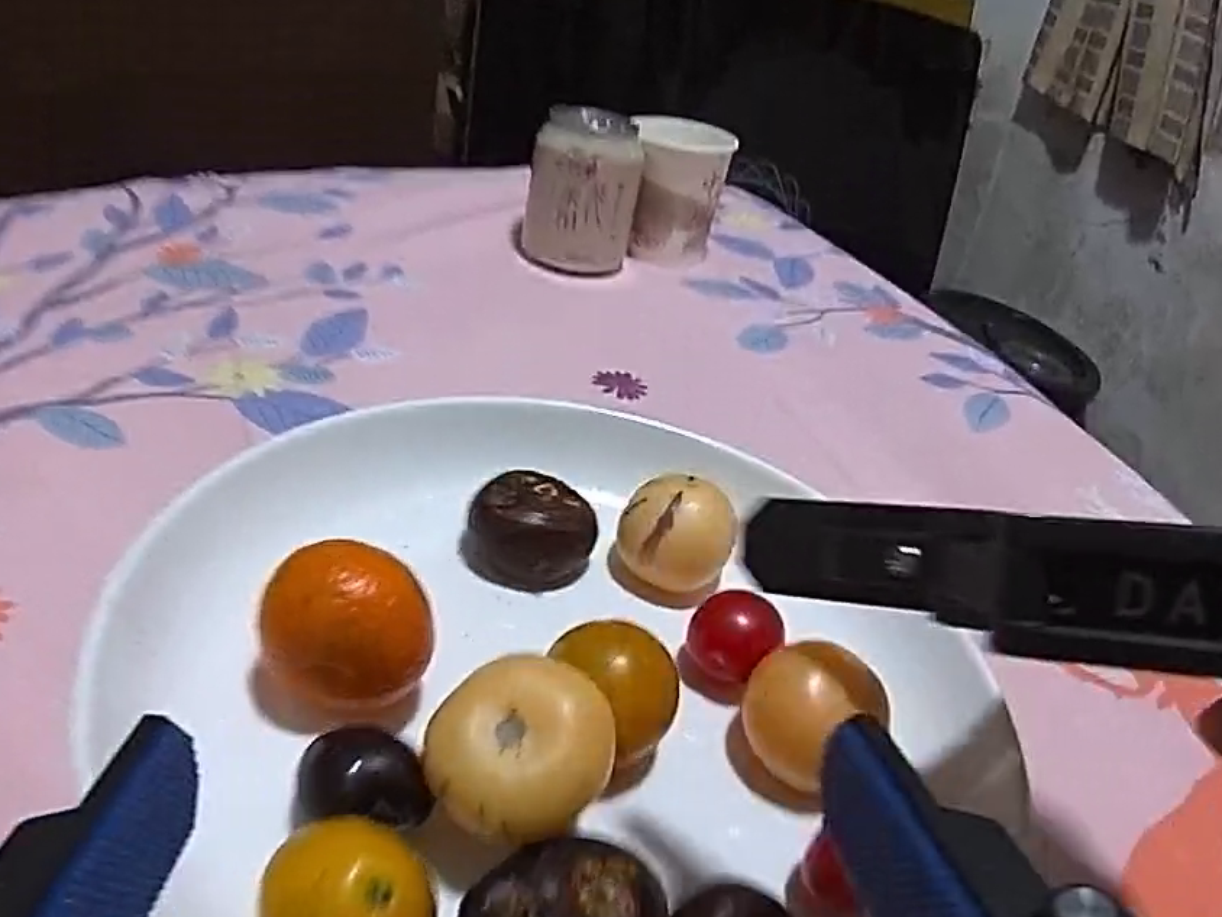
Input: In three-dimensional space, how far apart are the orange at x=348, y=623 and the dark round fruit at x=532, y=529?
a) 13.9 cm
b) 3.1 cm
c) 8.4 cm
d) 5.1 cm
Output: c
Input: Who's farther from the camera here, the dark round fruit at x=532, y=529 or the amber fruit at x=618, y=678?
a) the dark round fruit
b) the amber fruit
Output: a
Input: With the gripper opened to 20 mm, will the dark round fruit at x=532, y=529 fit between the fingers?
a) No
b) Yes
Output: a
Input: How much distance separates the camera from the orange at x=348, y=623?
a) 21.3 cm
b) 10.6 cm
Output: a
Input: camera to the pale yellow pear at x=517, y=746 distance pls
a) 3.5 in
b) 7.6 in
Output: b
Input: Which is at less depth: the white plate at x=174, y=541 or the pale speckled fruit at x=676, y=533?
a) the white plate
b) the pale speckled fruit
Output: a
